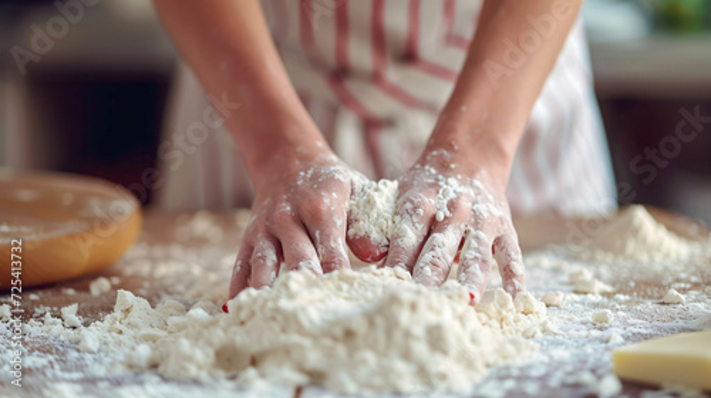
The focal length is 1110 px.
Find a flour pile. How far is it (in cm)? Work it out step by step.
Position in the image: (327, 336)
Edges: (67, 336), (553, 327)
Size in the image = √((553 - 67)² + (336 - 327)²) = 486 px
Real size ≈ 36.0 cm
Depth = focal length × real size / size in the image = 1110 × 36.0 / 486 = 82.2 cm
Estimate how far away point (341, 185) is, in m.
0.99
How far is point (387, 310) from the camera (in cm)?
80.3
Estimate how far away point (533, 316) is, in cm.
92.6
